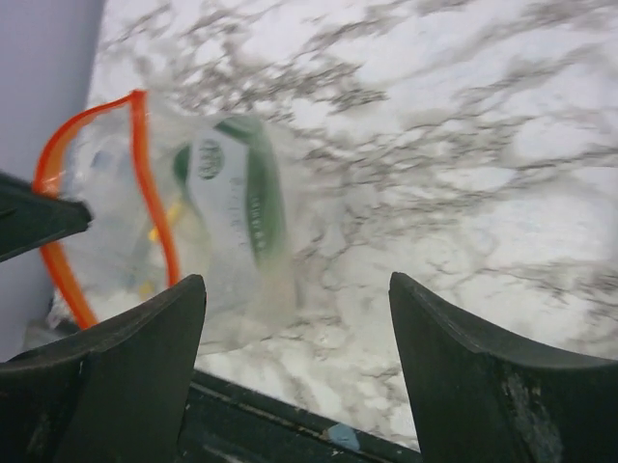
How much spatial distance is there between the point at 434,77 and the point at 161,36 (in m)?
0.450

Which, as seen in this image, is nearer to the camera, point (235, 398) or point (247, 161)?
point (247, 161)

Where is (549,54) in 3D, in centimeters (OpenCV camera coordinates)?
(23.6, -17.7, 37.0)

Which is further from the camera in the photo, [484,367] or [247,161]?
[247,161]

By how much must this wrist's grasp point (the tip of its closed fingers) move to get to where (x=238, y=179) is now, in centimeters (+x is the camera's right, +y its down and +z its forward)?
(-4.9, -6.0, 13.8)

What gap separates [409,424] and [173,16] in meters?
0.672

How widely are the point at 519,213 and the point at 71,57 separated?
782 millimetres

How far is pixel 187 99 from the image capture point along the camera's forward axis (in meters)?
0.572

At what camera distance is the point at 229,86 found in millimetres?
540

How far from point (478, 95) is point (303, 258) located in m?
0.264

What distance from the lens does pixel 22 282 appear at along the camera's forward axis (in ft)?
2.209

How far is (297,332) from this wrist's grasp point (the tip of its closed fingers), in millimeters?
328

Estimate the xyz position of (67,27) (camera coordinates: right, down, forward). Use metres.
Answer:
(-0.441, -0.372, 0.676)

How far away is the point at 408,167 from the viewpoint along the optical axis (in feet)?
1.380

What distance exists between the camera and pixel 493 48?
15.48 inches

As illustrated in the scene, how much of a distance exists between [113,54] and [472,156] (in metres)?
0.626

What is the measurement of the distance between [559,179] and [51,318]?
0.805m

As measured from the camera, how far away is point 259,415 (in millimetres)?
475

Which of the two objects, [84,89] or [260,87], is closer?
[260,87]

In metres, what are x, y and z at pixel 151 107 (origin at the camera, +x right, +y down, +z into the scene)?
(-0.257, -0.202, 0.602)

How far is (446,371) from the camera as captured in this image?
0.287ft

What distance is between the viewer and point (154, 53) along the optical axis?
2.014 feet

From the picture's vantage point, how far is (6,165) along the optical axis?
0.623 m

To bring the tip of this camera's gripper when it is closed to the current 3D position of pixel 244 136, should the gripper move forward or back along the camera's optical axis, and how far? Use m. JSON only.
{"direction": "forward", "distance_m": 0.149}

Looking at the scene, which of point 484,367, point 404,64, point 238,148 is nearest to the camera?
point 484,367

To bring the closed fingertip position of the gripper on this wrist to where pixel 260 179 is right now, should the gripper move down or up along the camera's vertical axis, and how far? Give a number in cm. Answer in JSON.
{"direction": "up", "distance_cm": 6.2}

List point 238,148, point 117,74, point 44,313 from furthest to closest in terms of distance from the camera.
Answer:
point 44,313, point 117,74, point 238,148
